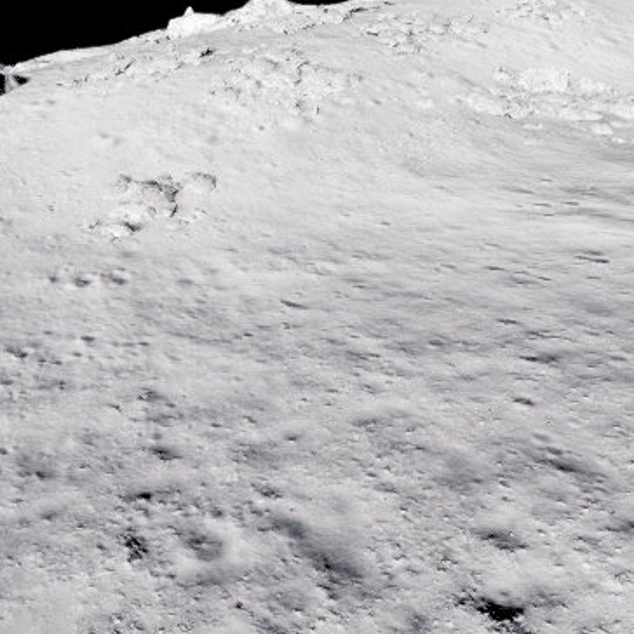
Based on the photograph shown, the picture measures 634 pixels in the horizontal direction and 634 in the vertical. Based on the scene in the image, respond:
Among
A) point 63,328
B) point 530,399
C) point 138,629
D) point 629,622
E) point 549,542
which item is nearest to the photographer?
point 629,622

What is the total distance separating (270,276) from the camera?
16.7 m

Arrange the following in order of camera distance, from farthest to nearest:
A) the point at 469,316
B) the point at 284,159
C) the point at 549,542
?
1. the point at 284,159
2. the point at 469,316
3. the point at 549,542

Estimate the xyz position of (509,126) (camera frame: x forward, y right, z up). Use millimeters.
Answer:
(25608, 8951, 8885)

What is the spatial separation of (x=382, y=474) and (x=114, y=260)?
12.8m

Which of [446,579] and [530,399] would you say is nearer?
[446,579]

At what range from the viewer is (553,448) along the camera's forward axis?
30.4 ft

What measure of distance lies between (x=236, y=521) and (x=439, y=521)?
3047 millimetres

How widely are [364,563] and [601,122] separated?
2574 centimetres

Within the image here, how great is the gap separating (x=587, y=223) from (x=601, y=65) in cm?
2060

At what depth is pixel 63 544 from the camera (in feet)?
27.9

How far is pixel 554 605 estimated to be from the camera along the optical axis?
693cm

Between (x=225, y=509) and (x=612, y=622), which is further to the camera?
(x=225, y=509)

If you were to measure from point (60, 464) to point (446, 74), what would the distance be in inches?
1112

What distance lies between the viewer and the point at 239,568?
7.80 meters

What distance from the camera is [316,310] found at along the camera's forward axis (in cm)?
1450

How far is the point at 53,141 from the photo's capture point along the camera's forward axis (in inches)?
1079

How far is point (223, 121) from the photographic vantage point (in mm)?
27148

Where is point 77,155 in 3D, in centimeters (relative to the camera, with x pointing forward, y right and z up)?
(2579, -1112, 752)

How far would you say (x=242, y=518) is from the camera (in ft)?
28.3

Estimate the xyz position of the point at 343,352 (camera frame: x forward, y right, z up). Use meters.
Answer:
(12.63, 0.62, -0.79)

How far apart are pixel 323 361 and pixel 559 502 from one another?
5.66 m

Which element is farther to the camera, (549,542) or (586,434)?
(586,434)
